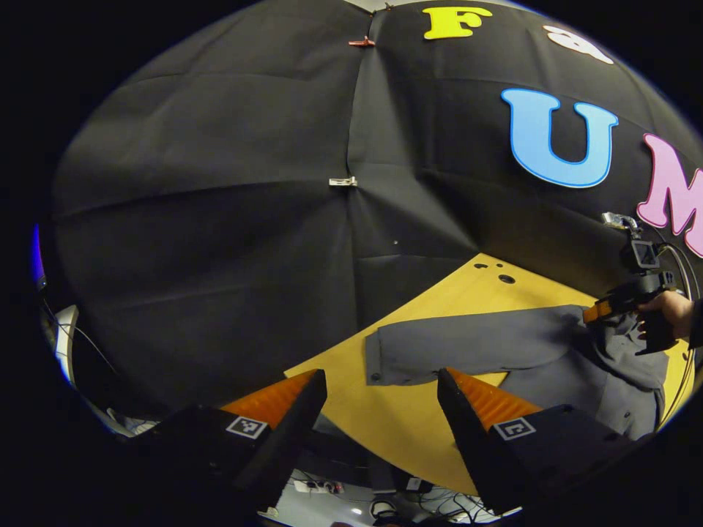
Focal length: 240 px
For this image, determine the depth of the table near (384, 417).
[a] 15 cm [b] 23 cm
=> b
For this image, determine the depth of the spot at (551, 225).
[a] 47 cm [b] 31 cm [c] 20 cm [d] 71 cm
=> a
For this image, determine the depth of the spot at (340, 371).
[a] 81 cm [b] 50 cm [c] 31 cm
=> c
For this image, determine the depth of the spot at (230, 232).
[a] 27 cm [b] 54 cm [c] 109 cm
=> b
